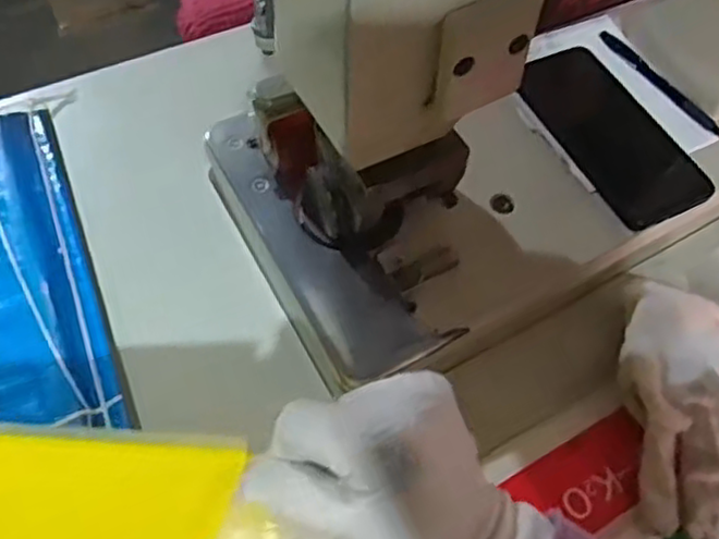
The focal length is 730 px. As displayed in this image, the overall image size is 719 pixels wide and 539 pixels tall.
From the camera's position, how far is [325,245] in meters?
0.501

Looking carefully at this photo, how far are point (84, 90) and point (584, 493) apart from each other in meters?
0.500

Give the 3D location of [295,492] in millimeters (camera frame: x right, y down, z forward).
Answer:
(-27, 94, 331)

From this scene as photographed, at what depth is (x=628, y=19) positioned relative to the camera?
614mm

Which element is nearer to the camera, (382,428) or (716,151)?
(382,428)

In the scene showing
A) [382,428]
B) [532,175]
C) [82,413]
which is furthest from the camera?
[532,175]

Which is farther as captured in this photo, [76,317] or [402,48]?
[76,317]

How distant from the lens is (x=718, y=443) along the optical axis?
0.463 metres

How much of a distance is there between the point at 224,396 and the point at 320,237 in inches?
4.76

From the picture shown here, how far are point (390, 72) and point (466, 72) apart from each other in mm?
37

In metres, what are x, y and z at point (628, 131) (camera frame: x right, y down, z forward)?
(0.222, -0.114, 0.583)

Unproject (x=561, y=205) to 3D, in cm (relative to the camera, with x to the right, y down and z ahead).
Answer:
(14.8, -4.8, 52.4)

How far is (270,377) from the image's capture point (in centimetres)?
49.9

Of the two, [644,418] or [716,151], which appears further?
[716,151]

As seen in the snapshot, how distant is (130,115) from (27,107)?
3.20 inches

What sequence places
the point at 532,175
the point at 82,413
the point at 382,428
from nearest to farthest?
the point at 382,428 < the point at 82,413 < the point at 532,175

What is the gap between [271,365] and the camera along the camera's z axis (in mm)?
505

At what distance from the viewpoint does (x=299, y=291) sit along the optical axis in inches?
19.01

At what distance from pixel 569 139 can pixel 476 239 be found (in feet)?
0.701

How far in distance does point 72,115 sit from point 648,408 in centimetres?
50.5

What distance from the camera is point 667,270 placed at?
564 millimetres

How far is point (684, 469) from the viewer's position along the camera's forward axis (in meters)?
0.461

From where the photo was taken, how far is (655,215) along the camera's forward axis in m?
0.598
